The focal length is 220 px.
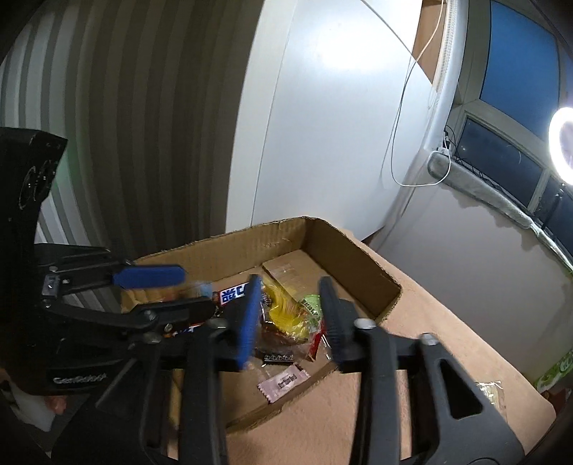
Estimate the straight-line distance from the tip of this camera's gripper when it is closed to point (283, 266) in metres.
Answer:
0.163

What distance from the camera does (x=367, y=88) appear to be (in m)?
0.269

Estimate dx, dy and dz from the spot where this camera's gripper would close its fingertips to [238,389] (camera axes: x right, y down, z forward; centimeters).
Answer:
(-4.4, 10.7, 2.2)

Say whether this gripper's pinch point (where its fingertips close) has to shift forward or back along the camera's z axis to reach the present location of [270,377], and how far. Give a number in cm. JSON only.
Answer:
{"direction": "forward", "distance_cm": 3.9}

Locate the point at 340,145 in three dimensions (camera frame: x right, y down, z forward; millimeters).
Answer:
(77, -119, 306)

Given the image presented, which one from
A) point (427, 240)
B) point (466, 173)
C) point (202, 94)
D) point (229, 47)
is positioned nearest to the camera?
point (229, 47)

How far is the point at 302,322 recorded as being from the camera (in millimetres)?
190

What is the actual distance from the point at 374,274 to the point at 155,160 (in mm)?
322

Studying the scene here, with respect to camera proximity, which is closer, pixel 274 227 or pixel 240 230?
pixel 240 230

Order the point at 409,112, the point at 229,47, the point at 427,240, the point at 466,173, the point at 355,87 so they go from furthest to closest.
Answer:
the point at 427,240, the point at 466,173, the point at 409,112, the point at 355,87, the point at 229,47

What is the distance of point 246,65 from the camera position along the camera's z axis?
0.461 ft

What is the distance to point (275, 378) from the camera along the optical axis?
167mm

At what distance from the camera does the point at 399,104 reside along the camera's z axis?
0.359m

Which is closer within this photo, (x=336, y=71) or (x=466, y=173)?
(x=336, y=71)

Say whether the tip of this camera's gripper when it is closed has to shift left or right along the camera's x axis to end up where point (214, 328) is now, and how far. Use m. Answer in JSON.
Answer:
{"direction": "left", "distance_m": 0.028}

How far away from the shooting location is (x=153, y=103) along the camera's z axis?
20.6cm

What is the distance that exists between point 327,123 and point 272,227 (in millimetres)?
151

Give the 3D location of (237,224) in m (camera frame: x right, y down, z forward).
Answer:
(-0.056, -0.002, 0.241)

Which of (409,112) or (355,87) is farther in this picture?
(409,112)

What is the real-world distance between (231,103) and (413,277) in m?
0.805

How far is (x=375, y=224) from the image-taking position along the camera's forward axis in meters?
0.664

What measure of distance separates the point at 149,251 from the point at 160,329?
299 millimetres

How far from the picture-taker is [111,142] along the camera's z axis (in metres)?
0.196

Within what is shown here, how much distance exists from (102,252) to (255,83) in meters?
0.183

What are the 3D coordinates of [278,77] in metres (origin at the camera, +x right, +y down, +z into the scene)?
(-0.008, -0.139, 0.172)

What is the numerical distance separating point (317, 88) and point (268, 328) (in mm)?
255

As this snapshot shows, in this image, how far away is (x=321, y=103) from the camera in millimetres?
232
